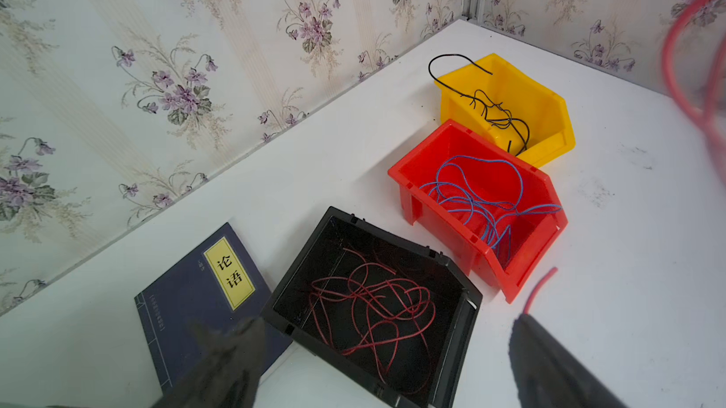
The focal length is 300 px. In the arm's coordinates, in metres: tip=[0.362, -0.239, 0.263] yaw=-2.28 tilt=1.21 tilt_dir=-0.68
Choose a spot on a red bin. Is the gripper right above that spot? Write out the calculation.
Red bin: at (536, 229)
Going straight down, the gripper lands at: (408, 398)
Error right in the picture ≈ 0.148 m
Error up in the picture ≈ 0.142 m
Picture right, in the arm's axes = (cos(yaw), sin(yaw)) = (cos(-2.28), sin(-2.28)) = (-0.651, -0.759)
Picture up, in the arm's axes = (-sin(yaw), cos(yaw)) = (0.759, -0.651)
Move = error right × picture right + error up × picture up = 0.148 × (-0.651, -0.759) + 0.142 × (0.759, -0.651) = (0.011, -0.205) m
Target = tip + move = (0.362, -0.239) + (0.011, -0.205) = (0.373, -0.444) m
Distance to move = √(0.011² + (-0.205)²) = 0.205 m
Lined up (within 0.02 m)? 0.205 ≥ 0.02, so no
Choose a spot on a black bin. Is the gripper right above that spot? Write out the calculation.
Black bin: at (456, 317)
Going straight down, the gripper lands at: (408, 398)
Error right in the picture ≈ 0.048 m
Error up in the picture ≈ 0.059 m
Picture right, in the arm's axes = (cos(yaw), sin(yaw)) = (cos(-2.28), sin(-2.28)) = (-0.651, -0.759)
Picture up, in the arm's axes = (-sin(yaw), cos(yaw)) = (0.759, -0.651)
Move = error right × picture right + error up × picture up = 0.048 × (-0.651, -0.759) + 0.059 × (0.759, -0.651) = (0.014, -0.075) m
Target = tip + move = (0.362, -0.239) + (0.014, -0.075) = (0.376, -0.314) m
Distance to move = √(0.014² + (-0.075)²) = 0.076 m
Lined up (within 0.02 m)? 0.076 ≥ 0.02, so no
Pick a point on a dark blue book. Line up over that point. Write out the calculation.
Dark blue book: at (211, 290)
Going straight down, the gripper lands at: (408, 398)
Error right in the picture ≈ -0.233 m
Error up in the picture ≈ 0.106 m
Picture right, in the arm's axes = (cos(yaw), sin(yaw)) = (cos(-2.28), sin(-2.28)) = (-0.651, -0.759)
Picture up, in the arm's axes = (-sin(yaw), cos(yaw)) = (0.759, -0.651)
Move = error right × picture right + error up × picture up = -0.233 × (-0.651, -0.759) + 0.106 × (0.759, -0.651) = (0.232, 0.108) m
Target = tip + move = (0.362, -0.239) + (0.232, 0.108) = (0.594, -0.131) m
Distance to move = √(0.232² + 0.108²) = 0.256 m
Lined up to begin with (within 0.02 m)? 0.256 ≥ 0.02, so no
